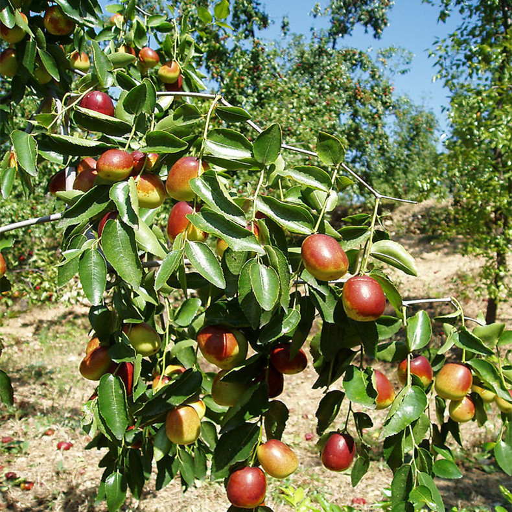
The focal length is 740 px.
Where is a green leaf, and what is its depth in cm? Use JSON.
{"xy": [225, 230], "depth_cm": 42.7}
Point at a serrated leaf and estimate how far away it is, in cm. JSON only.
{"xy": [122, 251], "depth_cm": 44.5}
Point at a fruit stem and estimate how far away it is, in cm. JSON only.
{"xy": [371, 236], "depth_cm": 46.5}
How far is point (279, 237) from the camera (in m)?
0.463
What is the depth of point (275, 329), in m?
0.458
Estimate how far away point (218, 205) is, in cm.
43.8
